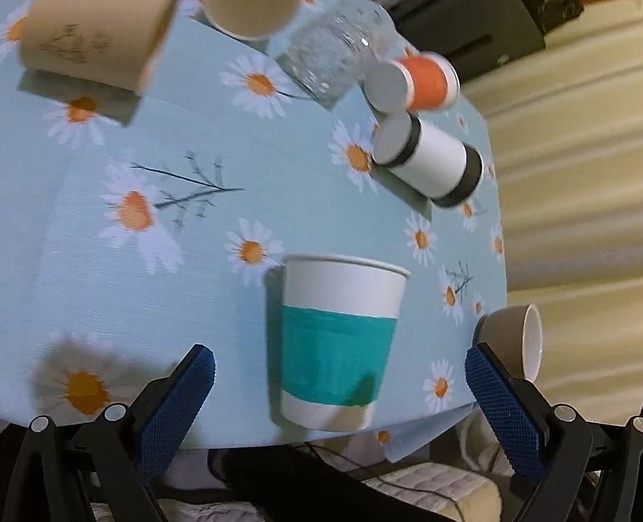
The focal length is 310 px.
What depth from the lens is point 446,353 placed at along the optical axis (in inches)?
12.02

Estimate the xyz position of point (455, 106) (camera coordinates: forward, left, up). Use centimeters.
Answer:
(43.7, -21.5, 25.3)

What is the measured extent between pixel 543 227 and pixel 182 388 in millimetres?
998

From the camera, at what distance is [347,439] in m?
0.723

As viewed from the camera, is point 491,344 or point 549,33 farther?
point 549,33

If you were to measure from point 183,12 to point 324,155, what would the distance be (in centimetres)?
17.2

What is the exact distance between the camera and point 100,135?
0.448 ft

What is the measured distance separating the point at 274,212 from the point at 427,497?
58.4 cm

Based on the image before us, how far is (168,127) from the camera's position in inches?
6.48

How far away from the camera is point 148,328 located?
5.70 inches

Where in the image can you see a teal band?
(335,342)

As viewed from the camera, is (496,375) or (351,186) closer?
(496,375)

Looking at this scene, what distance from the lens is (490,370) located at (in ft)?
0.289

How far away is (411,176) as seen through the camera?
0.265m

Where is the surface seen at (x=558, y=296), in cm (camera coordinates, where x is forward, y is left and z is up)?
(70.8, -66.8, -10.4)

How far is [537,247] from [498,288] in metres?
0.528

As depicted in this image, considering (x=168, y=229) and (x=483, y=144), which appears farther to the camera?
(x=483, y=144)

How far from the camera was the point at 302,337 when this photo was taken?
0.511 feet
